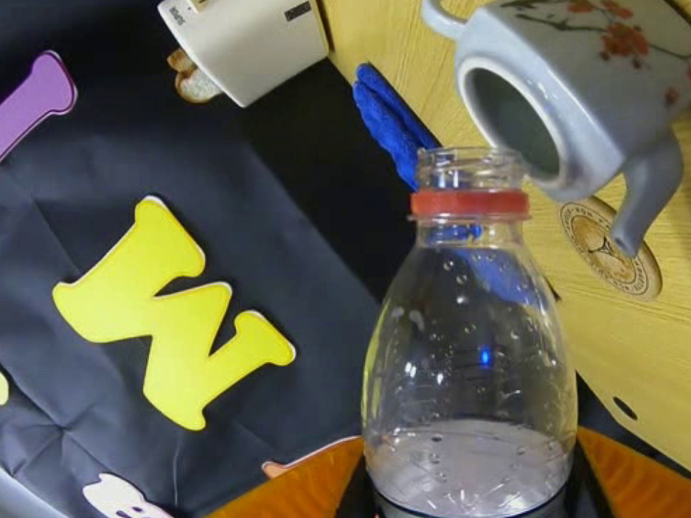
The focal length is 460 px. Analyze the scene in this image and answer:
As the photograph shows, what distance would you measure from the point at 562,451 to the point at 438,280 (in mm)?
57

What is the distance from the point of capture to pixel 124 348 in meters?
0.686

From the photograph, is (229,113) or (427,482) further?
(229,113)

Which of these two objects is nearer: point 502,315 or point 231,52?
point 502,315

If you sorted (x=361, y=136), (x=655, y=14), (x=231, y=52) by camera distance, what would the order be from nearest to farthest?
(x=655, y=14), (x=231, y=52), (x=361, y=136)

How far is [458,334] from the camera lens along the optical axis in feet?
0.298

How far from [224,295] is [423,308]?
592 mm

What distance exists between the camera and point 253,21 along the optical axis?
0.393 m

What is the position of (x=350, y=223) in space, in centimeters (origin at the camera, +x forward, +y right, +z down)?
(61.9, 0.6, -5.4)

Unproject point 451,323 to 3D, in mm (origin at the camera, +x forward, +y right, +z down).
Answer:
(92, 22, 16)

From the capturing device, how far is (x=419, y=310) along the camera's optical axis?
9.5 centimetres

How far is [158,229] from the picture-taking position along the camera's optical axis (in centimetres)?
64.3

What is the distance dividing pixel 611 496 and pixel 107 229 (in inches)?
28.70

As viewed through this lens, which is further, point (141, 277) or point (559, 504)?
point (141, 277)

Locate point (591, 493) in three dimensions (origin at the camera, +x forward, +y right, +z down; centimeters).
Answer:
(8.0, 5.3, 6.4)

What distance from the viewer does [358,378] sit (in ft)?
2.161

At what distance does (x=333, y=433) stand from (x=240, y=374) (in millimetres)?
181

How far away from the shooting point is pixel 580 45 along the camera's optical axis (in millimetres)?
78

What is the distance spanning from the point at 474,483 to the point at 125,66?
0.749 metres

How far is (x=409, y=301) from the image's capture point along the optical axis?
0.097 metres

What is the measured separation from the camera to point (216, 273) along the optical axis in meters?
0.647

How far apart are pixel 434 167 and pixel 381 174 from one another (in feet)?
1.735

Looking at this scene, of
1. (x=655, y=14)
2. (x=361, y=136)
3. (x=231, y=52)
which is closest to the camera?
(x=655, y=14)
